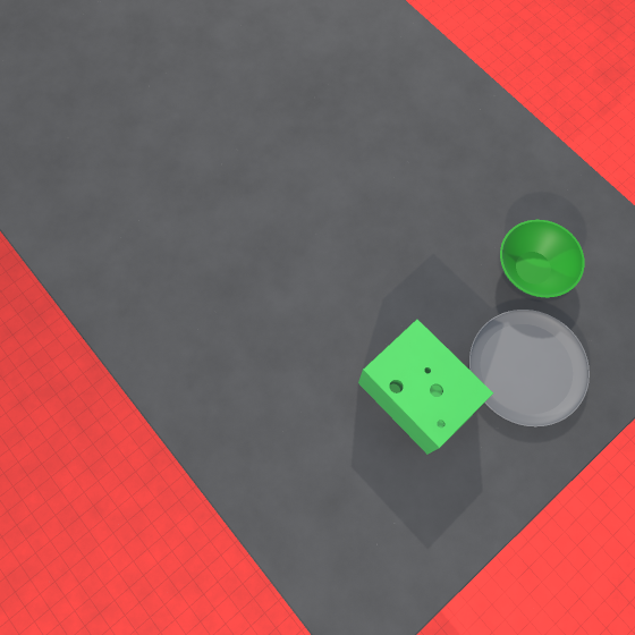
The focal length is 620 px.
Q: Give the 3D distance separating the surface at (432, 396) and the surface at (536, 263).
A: 24 cm.
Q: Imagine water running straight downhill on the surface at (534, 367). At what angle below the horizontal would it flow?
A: 0 degrees.
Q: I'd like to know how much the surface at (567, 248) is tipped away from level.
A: 53 degrees.
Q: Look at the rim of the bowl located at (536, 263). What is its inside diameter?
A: 9 cm.
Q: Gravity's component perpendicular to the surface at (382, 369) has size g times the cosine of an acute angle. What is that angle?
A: 0 degrees.
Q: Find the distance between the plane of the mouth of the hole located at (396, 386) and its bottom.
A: 2 cm.
